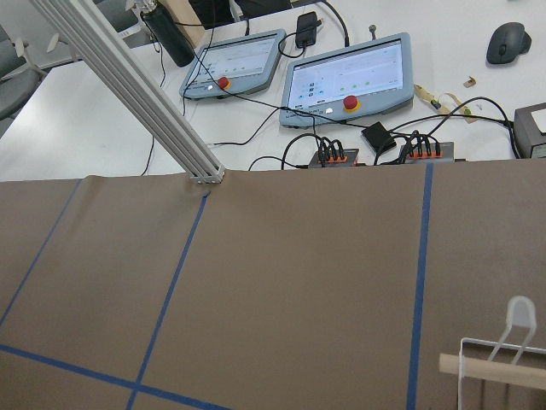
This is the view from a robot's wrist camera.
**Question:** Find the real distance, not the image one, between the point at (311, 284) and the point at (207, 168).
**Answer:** 0.296 meters.

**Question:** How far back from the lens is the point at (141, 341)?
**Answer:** 0.638 meters.

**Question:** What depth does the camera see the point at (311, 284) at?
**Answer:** 0.575 meters.

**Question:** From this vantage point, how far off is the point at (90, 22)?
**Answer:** 0.495 meters.

